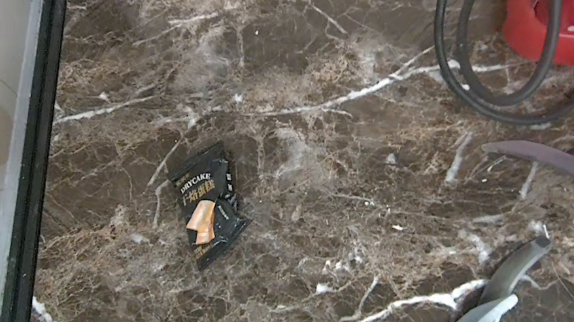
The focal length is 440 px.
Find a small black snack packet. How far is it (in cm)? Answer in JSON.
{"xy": [201, 179], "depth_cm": 33.6}
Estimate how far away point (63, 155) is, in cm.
38.3
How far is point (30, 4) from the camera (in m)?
0.491
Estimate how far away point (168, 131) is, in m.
0.378
